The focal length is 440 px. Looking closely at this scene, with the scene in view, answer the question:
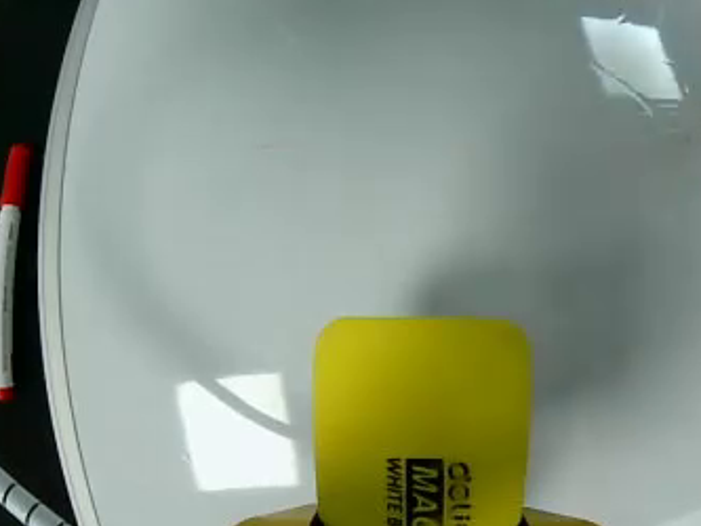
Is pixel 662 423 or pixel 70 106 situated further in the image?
pixel 70 106

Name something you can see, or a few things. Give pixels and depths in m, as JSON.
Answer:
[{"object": "yellow eraser", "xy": [422, 480], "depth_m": 0.083}]

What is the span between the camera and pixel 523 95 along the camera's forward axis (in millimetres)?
186

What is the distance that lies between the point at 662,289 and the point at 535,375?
7.6 cm

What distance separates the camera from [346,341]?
0.300ft

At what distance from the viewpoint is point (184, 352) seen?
0.184m

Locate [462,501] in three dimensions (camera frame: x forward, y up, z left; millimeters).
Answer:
(81, -50, -22)

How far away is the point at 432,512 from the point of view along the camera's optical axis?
0.267 feet

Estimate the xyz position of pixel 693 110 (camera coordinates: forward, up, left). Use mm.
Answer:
(177, 91, -179)

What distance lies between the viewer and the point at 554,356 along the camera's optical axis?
170mm

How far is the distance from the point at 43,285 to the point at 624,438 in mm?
300

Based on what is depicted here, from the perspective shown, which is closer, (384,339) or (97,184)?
(384,339)

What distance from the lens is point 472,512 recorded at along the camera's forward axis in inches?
3.15

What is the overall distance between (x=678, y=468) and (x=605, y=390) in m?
0.065

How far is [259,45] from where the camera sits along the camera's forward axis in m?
0.201

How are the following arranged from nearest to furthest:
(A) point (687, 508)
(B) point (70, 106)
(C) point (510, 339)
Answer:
1. (C) point (510, 339)
2. (A) point (687, 508)
3. (B) point (70, 106)

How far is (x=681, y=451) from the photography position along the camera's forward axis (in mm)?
157

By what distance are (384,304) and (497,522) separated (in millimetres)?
109
